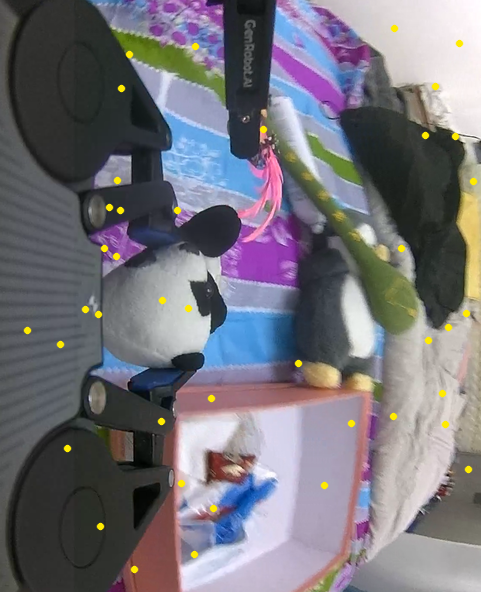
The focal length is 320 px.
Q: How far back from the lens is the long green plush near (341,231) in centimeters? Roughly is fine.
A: Roughly 44 cm.
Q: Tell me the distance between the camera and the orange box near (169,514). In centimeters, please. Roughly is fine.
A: Roughly 19 cm.
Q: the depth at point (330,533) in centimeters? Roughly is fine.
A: Roughly 41 cm.
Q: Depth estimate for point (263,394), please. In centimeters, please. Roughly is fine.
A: Roughly 33 cm.
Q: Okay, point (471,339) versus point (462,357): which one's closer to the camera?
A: Point (462,357).
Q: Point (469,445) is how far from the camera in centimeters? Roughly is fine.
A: Roughly 141 cm.
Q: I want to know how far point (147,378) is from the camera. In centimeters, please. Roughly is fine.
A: Roughly 10 cm.
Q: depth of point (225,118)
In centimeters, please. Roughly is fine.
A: Roughly 40 cm.
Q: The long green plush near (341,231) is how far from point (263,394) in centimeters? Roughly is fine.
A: Roughly 26 cm.
